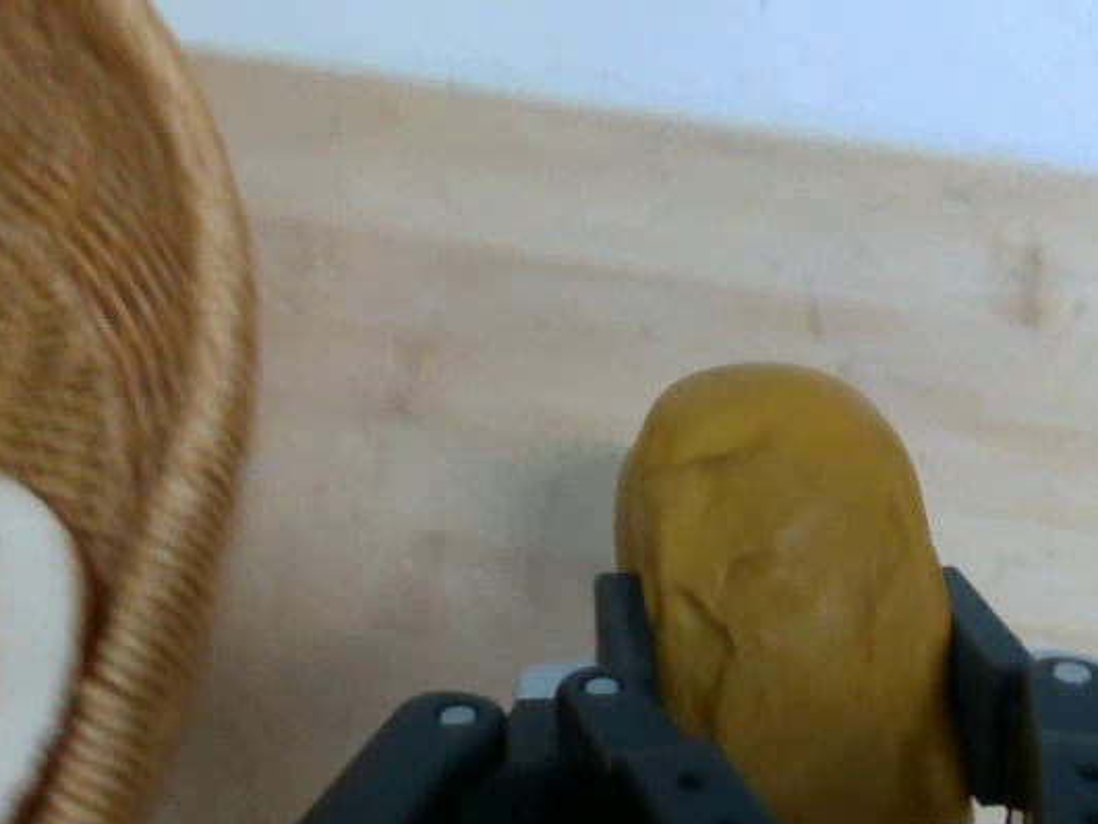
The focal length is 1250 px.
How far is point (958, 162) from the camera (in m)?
0.304
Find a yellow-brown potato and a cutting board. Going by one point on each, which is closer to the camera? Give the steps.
Yellow-brown potato: pixel (775, 479), depth ≈ 17.5 cm
Cutting board: pixel (537, 313), depth ≈ 29.1 cm
Comparison: 17.5 < 29.1
Closer to the camera: yellow-brown potato
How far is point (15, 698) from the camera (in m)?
0.211
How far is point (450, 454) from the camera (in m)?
0.279
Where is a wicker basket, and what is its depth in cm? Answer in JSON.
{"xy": [123, 413], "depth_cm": 27.6}
